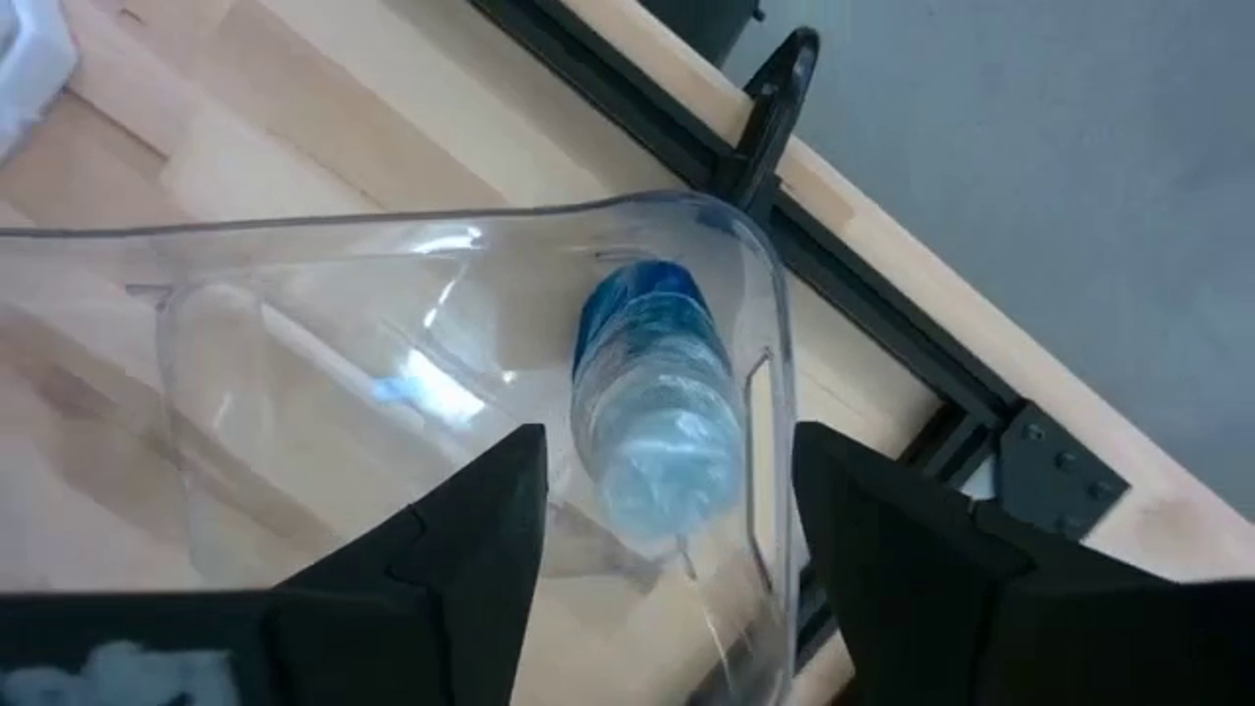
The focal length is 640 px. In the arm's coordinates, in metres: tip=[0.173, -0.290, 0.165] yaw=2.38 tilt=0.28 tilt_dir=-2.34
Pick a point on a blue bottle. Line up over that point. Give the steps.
Blue bottle: pixel (657, 401)
Where the gripper would land: (685, 455)
Offset right in the image: about -0.004 m
Offset up in the image: about 0.009 m
Image right, in the arm's axes = (cos(yaw), sin(yaw)) = (cos(2.38), sin(2.38)) = (-0.724, 0.690)
Image up, in the arm's axes = (-sin(yaw), cos(yaw)) = (-0.690, -0.724)
Move = offset right * image right + offset up * image up = -0.004 * (-0.724, 0.690) + 0.009 * (-0.690, -0.724) = (-0.003, -0.009) m
New position = tip + move = (0.173, -0.290) + (-0.003, -0.009) = (0.170, -0.299) m
Length of the move = sqrt((-0.003)^2 + (-0.009)^2) = 0.009 m
Lined up to begin with (within 0.02 m)? 0.009 < 0.02, so yes
